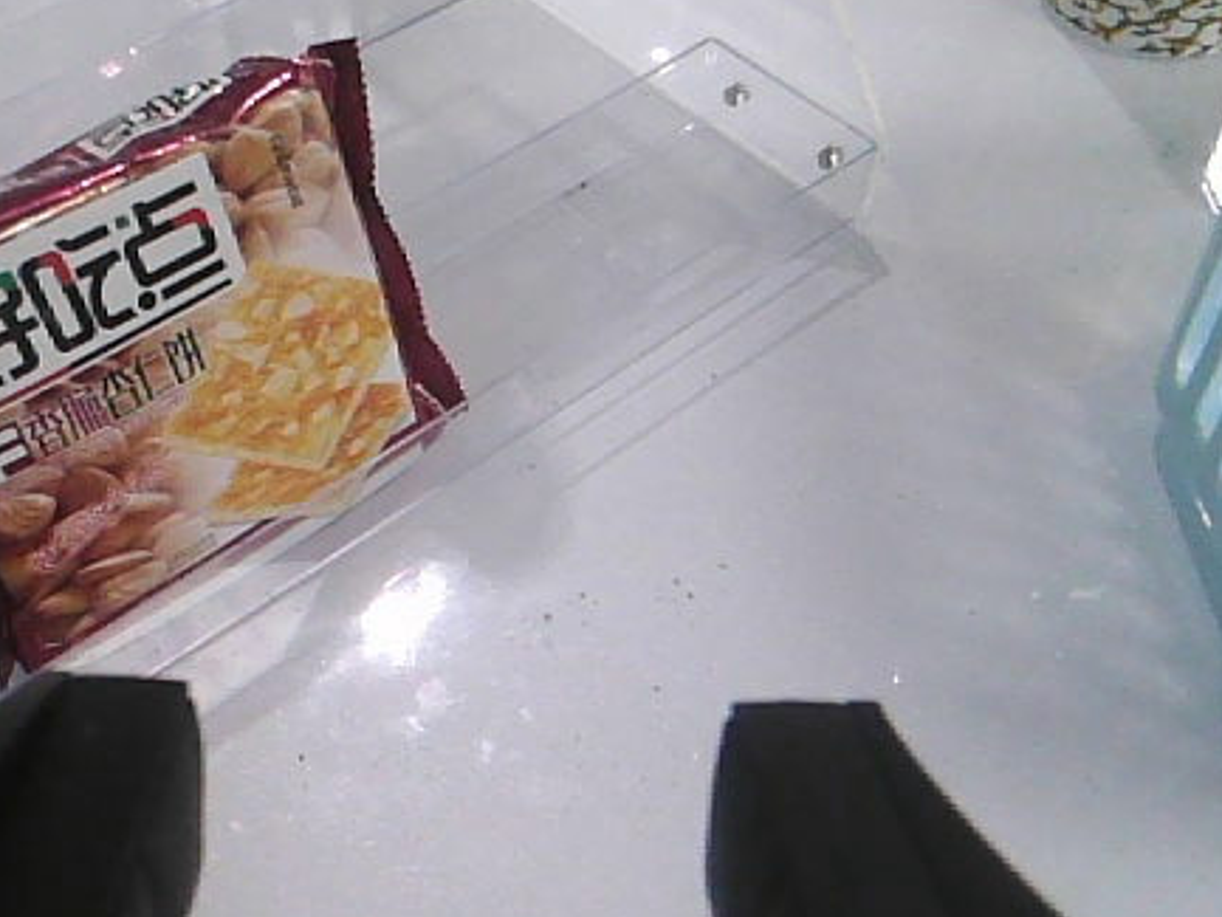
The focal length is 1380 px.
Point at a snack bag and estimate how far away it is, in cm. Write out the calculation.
Position in the image: (150, 354)
Edge pixels: (52, 152), (248, 553)
Apparent span = sqrt((248 - 52)^2 + (553 - 152)^2) = 446 px
Real span ≈ 11.5 cm
Distance from the camera = focal length * real span / apparent span = 1380 * 11.5 / 446 = 35.6 cm
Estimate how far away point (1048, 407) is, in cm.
43.0
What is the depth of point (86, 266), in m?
0.31
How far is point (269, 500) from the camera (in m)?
0.37
